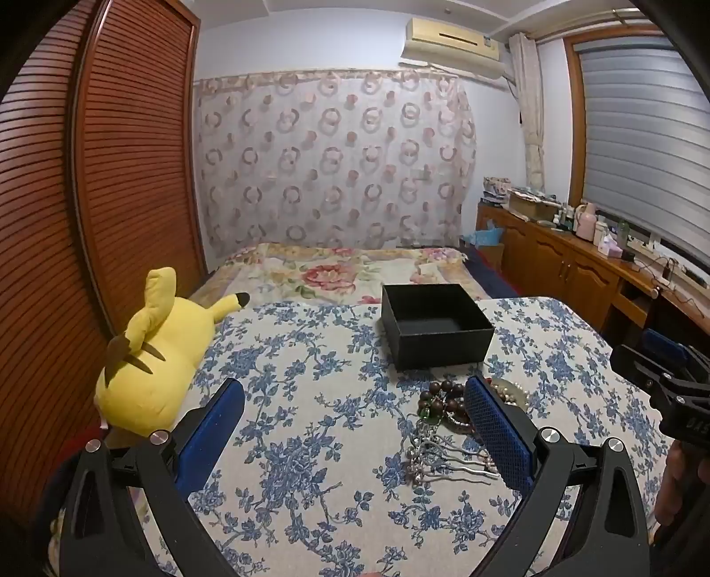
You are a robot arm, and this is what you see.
Comparing how far the soft yellow plush at (151, 355) and pixel (259, 204) are from the camera, the nearer is the soft yellow plush at (151, 355).
Comparing how far pixel (304, 367) and pixel (183, 434) are from the camera, the nearer is pixel (183, 434).
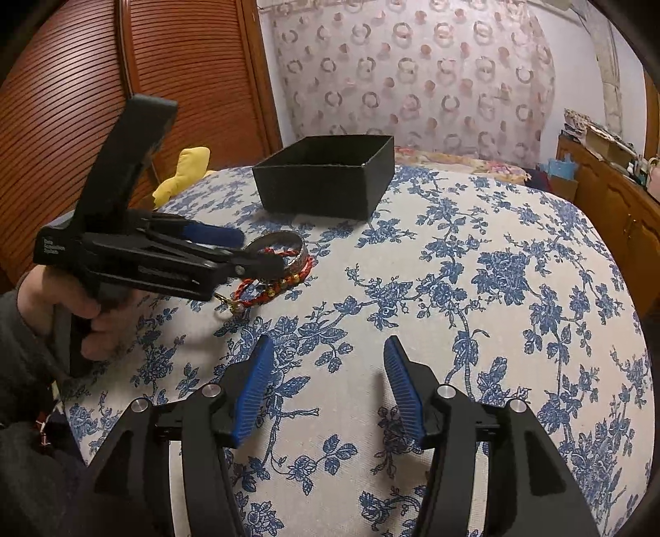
Comparing how far pixel (239, 484) and the yellow plush toy at (188, 168) are from the camera, the nearer is pixel (239, 484).
Comparing how far pixel (358, 108) and pixel (437, 164) are from the camera, the nearer is pixel (437, 164).
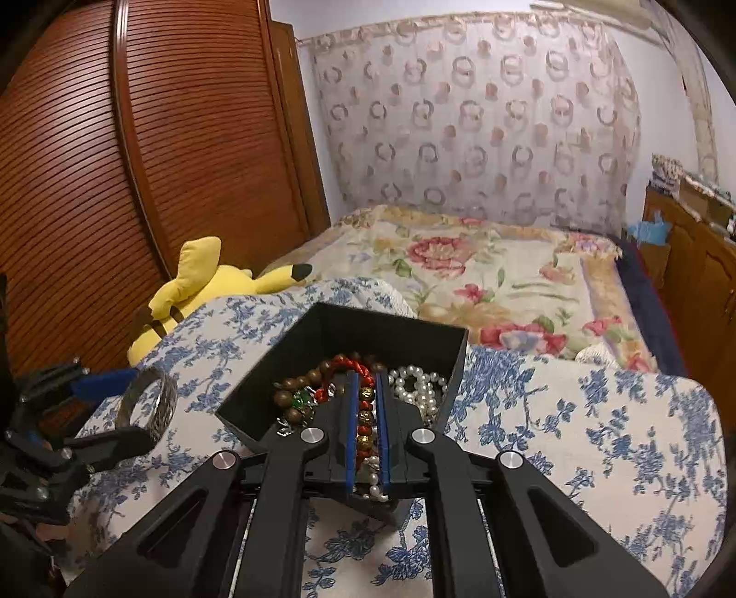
Comparing how far the open box at (331, 322) and pixel (217, 272) are from the camera, the nearer is the open box at (331, 322).
Comparing how far pixel (504, 98) and the flowered bedspread at (483, 281) are from the camera, the nearer is the flowered bedspread at (483, 281).
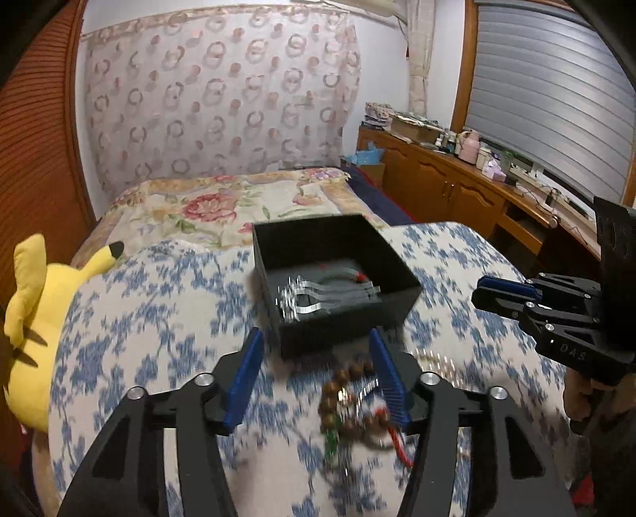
Comparing how far the black open box at (350, 330) and the flowered bedspread at (247, 210) are from the camera, the nearer is the black open box.
Comparing how far pixel (197, 318) and pixel (422, 250) are from the camera, the nearer is pixel (197, 318).
